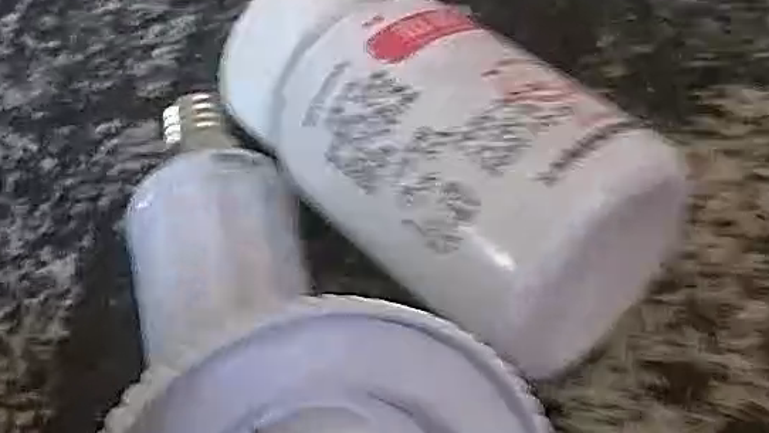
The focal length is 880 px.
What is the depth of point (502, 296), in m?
0.12
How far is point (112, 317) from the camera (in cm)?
15.1
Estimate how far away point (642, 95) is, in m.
0.17
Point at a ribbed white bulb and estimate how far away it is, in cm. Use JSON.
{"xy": [217, 251], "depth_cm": 12.5}
